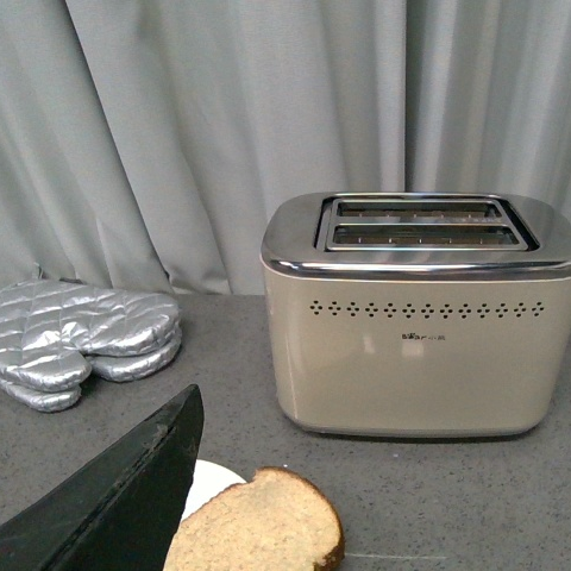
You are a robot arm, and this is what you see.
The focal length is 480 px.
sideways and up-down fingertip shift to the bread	Left 6.1 cm; down 23.0 cm
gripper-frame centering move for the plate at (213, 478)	Left 11.5 cm; down 24.1 cm
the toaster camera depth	33.7 cm
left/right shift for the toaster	Right 4.3 cm
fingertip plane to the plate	16.8 cm
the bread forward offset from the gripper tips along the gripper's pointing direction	12.4 cm
